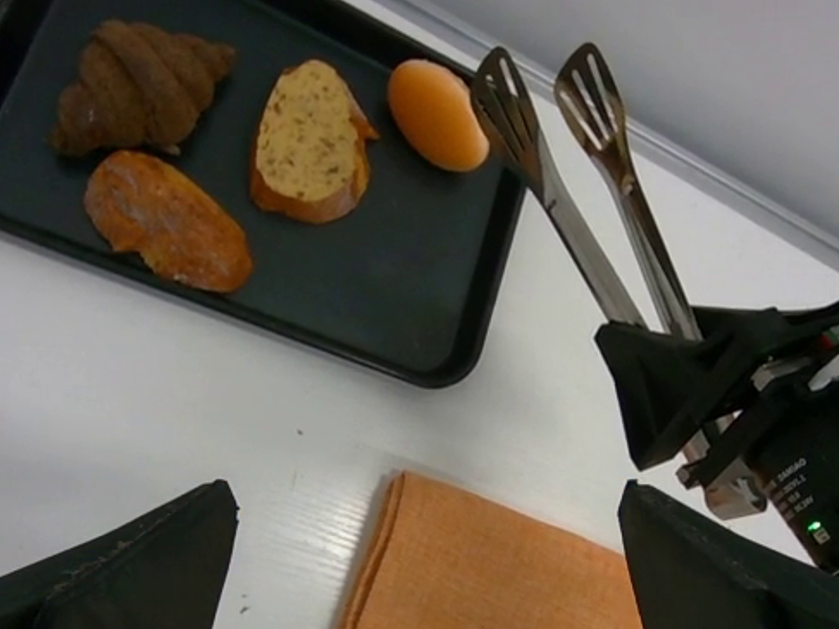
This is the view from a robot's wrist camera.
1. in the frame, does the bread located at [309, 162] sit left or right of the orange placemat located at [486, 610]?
left
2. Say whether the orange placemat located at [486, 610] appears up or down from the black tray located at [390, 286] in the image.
down
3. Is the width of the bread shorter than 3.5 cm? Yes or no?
no
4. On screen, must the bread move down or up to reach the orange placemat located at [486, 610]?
down
